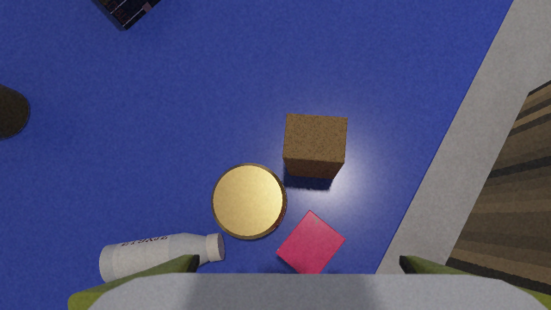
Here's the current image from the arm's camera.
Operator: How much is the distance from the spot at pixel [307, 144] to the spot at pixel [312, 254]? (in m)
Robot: 0.095 meters.
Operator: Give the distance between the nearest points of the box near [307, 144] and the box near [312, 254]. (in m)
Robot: 0.040 meters.
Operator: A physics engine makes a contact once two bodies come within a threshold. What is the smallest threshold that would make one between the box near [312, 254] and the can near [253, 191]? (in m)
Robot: 0.017 meters.
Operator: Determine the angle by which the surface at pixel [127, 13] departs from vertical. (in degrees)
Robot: 0 degrees.
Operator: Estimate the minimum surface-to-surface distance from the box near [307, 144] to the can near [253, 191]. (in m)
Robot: 0.012 meters.
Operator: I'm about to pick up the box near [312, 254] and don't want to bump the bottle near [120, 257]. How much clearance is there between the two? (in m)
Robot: 0.068 meters.
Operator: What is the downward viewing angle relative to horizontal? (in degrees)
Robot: 79 degrees.
